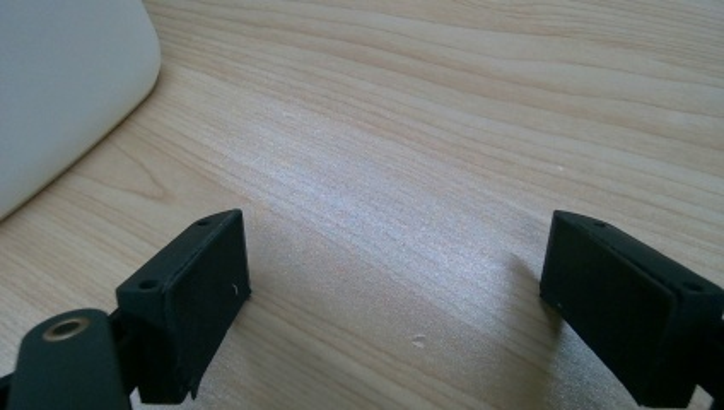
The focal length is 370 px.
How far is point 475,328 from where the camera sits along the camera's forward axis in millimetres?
100

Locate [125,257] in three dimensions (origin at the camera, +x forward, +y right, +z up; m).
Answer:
(0.119, -0.076, -0.017)

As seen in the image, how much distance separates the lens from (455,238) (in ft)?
0.367

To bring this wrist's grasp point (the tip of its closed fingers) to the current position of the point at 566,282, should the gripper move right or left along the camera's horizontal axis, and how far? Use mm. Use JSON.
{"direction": "right", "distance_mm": 35}

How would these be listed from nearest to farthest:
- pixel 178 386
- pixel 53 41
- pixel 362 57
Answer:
pixel 178 386 < pixel 53 41 < pixel 362 57

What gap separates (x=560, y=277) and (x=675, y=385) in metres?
0.026

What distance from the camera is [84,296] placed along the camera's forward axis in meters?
0.113

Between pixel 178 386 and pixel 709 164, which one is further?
pixel 709 164

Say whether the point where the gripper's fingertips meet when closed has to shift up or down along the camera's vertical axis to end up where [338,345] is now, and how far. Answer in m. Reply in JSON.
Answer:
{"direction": "down", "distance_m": 0.031}

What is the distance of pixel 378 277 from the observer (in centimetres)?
10.7

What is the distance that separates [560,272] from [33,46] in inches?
6.20

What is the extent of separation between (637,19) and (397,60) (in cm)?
10.6

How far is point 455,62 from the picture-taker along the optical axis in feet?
0.478

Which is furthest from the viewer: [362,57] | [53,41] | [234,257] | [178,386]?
[362,57]

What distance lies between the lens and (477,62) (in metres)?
0.145

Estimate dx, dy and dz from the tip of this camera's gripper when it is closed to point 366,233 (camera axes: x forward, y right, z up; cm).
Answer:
(0.2, -0.7, -0.2)

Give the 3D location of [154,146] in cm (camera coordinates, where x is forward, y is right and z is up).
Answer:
(13.9, -7.8, 2.2)

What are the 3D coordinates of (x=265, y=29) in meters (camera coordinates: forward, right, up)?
(0.162, -0.042, 0.077)

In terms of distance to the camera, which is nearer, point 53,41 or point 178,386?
point 178,386

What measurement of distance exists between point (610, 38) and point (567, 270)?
12.4 centimetres

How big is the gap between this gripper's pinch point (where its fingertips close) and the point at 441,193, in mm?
20

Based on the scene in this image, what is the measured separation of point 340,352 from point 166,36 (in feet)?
0.520

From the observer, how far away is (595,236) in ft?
0.236

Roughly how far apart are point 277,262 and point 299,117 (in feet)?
0.183

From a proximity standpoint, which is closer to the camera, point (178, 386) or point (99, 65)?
point (178, 386)

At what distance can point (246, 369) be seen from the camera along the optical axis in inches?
3.90

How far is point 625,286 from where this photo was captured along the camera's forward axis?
0.211 feet
